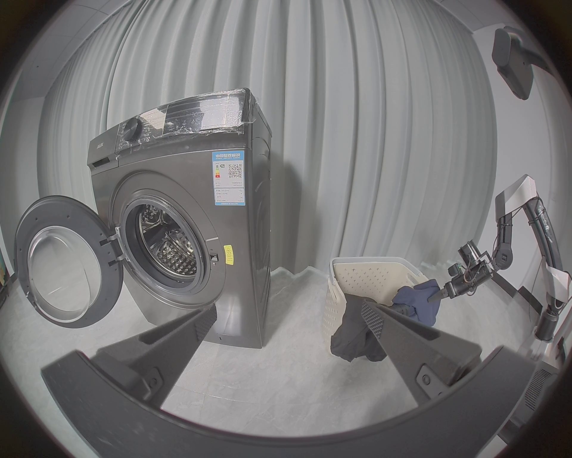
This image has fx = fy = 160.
How far does the steel drum at (170, 247) lie from the point of view of this shot? Answer: 61.9 centimeters.
I'm wondering how far the point at (351, 164) is from the point at (313, 266). Answer: 71.9 centimeters.
100 centimeters — is the point at (353, 288) closer than that to the camera? Answer: Yep.
please estimate depth for the grey front-load washing machine at (197, 214) Answer: 32.5 centimeters.
In this image, which is closer: the point at (351, 164) or the point at (334, 351)? Answer: The point at (334, 351).
Is the point at (176, 308) or the point at (313, 266) the nearer one? Answer: The point at (176, 308).
How far off is the point at (402, 131) from whoever took this picture? Answer: 68.5 centimeters.
